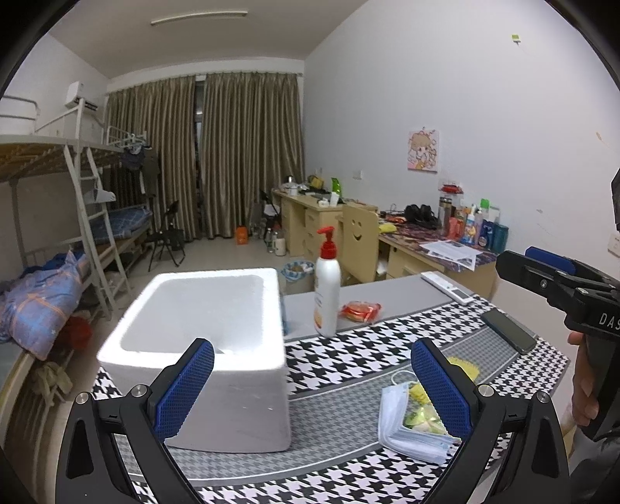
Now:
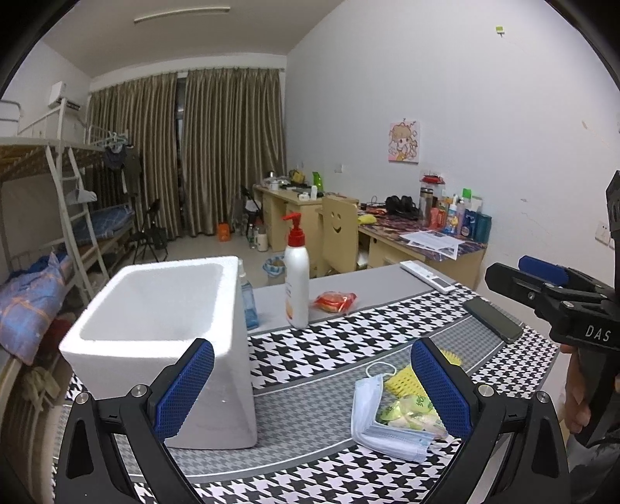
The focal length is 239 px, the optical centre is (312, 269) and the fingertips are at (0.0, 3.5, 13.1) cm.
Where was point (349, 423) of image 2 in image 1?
[376, 428]
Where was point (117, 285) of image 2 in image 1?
[153, 293]
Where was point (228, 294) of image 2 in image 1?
[269, 306]
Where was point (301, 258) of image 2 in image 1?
[333, 270]
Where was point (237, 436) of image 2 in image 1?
[271, 440]
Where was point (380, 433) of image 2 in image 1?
[405, 436]
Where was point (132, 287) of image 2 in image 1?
[168, 296]
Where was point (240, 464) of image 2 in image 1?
[273, 466]
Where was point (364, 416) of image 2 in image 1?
[391, 422]
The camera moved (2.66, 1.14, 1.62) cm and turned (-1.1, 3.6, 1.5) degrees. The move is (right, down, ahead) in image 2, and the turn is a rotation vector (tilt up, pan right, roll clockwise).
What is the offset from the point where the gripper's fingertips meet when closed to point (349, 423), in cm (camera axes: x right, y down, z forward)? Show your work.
Same point in image 1: (376, 428)
Lens distortion: too large to triangulate
Depth ≈ 24.5 cm
Right of the camera ≈ 4.6 cm
Down from the camera ≈ 18.7 cm
From the fingertips = (right, down, depth) - fingertips = (4.6, 18.7, 24.5) - (0.0, 3.5, 13.1) = (4.6, 15.2, 11.4) cm
Would the fingertips close on that exact spot? no
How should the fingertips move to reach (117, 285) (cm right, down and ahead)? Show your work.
Same point in image 1: (153, 293)
Lens distortion: too large to triangulate
Depth ≈ 21.6 cm
Right of the camera ≈ -23.3 cm
Down from the camera ≈ 1.9 cm
From the fingertips = (right, down, depth) - fingertips = (-23.3, 1.9, 21.6) - (0.0, 3.5, 13.1) = (-23.3, -1.6, 8.5) cm
Would the fingertips close on that exact spot? no
